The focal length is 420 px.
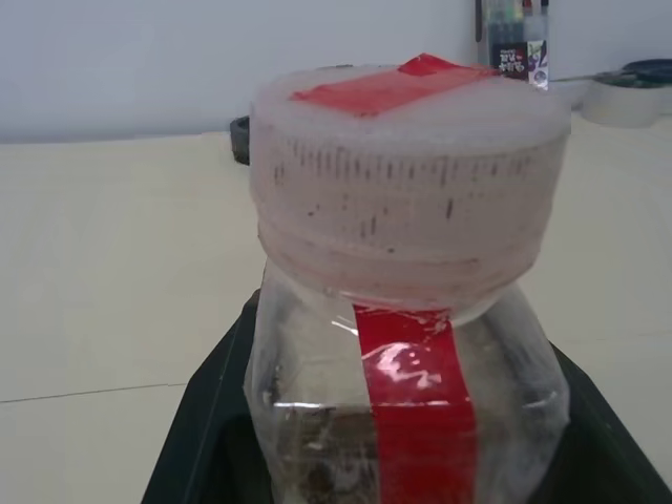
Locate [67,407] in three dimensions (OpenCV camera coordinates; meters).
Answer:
(-0.132, 0.076, 0.200)

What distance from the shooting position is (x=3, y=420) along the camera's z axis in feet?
0.642

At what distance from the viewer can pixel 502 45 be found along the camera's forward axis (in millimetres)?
466

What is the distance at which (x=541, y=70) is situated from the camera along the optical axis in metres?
0.475

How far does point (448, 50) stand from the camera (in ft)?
1.728

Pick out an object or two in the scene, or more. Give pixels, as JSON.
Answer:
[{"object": "pink-red cap", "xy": [410, 179]}]

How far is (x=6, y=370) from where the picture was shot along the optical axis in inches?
8.67

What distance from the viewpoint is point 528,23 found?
1.535ft

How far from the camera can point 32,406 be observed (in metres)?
0.202

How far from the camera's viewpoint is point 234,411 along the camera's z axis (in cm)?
6.1

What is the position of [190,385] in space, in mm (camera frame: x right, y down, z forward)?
(-24, 22, 68)
